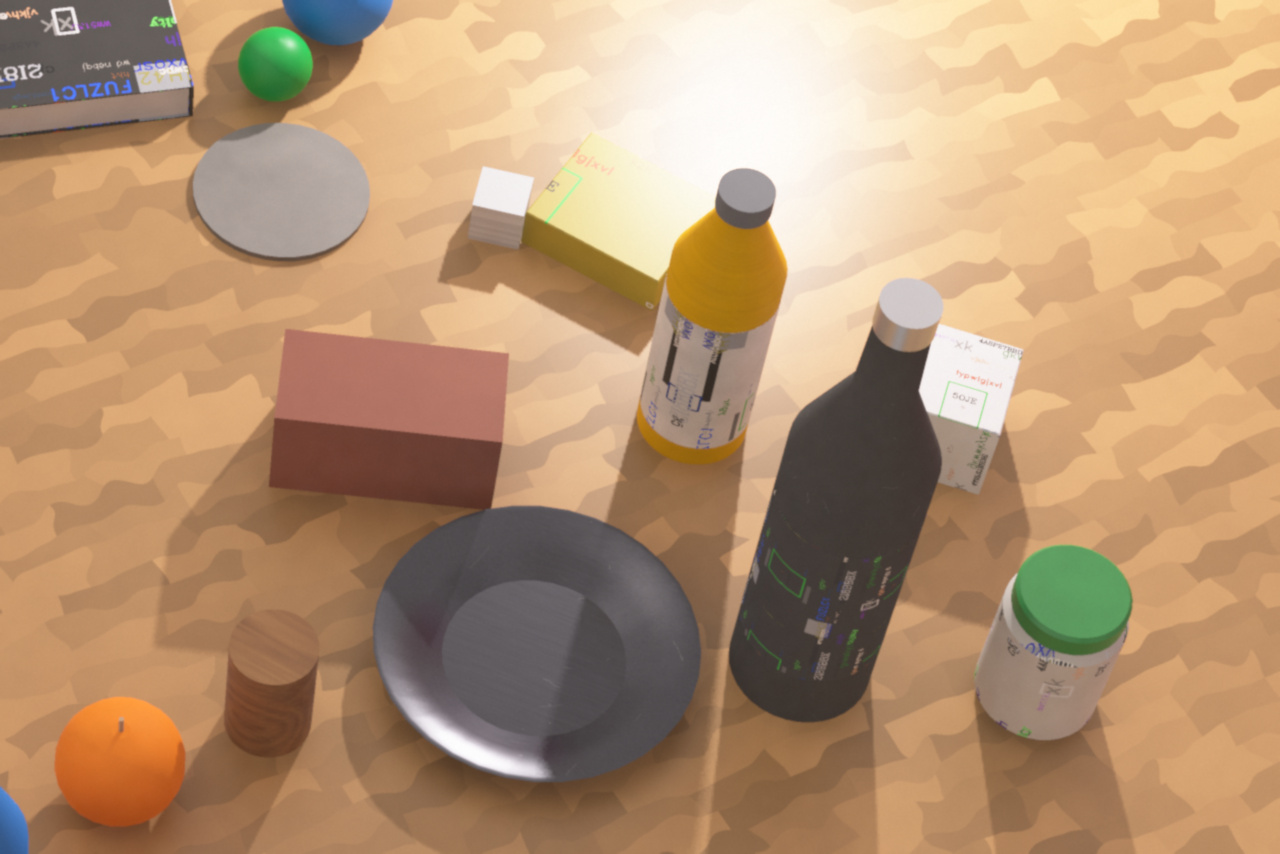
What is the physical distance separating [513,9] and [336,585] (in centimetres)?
43.4

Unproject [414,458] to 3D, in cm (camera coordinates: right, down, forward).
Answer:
(-11.8, 1.7, 181.6)

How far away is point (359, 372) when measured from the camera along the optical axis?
71.56 inches

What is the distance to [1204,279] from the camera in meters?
2.019

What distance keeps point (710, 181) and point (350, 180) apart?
210mm

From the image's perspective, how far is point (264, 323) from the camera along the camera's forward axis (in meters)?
1.907

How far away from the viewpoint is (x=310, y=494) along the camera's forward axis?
1.842 meters

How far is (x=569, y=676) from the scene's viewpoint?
5.872 feet

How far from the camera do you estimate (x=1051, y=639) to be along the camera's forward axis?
1738 millimetres

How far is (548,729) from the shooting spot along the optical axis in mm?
1769

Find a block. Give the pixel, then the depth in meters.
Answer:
[388,419], 1.802 meters

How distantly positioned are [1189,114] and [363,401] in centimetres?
58.7

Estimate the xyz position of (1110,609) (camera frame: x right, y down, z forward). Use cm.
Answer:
(23.8, 9.2, 174.8)

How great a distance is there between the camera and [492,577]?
1818 mm

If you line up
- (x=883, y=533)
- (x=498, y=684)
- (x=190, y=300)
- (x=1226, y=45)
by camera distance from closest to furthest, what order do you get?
(x=883, y=533) < (x=498, y=684) < (x=190, y=300) < (x=1226, y=45)

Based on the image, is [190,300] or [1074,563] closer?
[1074,563]

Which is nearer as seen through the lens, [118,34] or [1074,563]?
[1074,563]

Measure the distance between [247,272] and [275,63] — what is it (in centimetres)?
13.0

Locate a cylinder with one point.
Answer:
(271, 682)
